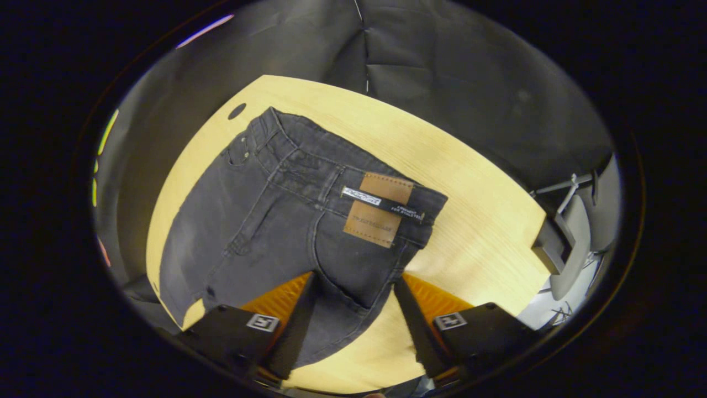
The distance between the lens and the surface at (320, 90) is 9 inches.
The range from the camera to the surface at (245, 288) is 6 inches.
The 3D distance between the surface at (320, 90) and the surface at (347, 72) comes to 17 inches.
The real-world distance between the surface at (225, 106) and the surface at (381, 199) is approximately 20 inches.
